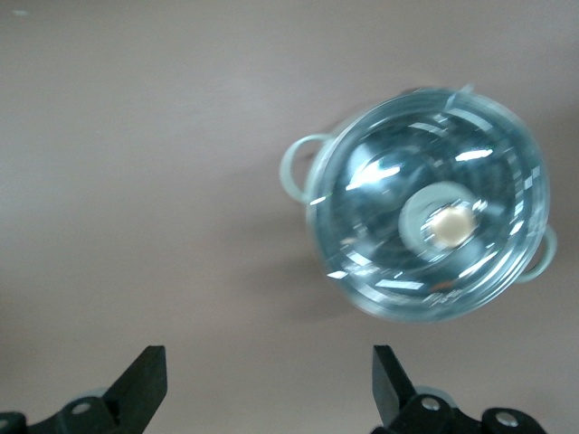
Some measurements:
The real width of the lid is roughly 0.251 m.
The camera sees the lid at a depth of 0.322 m.
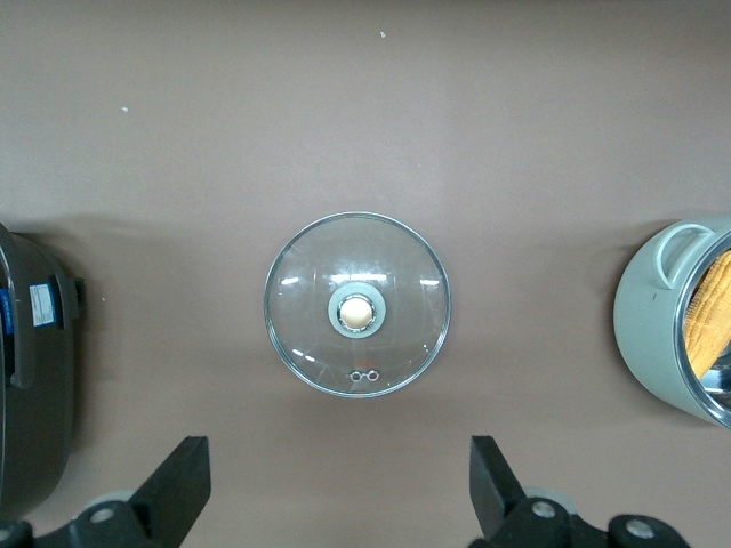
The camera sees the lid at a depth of 0.523 m.
